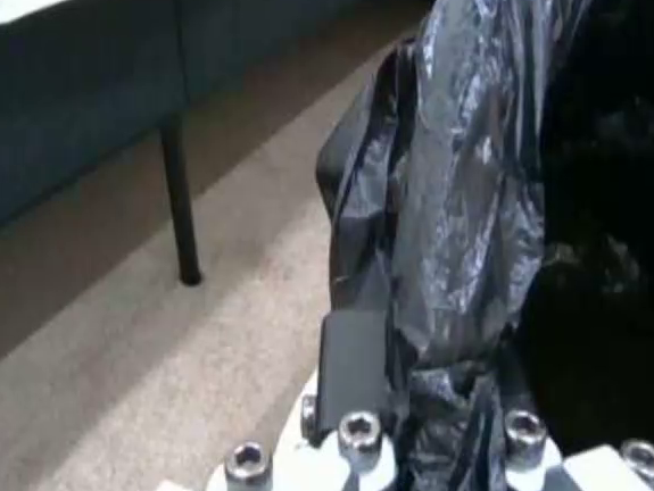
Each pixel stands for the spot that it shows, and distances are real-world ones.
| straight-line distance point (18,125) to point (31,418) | 10 inches. |
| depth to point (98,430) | 22 inches. |
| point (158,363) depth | 25 inches. |
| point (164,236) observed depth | 30 inches. |
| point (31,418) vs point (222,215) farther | Point (222,215). |
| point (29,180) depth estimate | 19 inches. |
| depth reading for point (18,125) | 18 inches. |
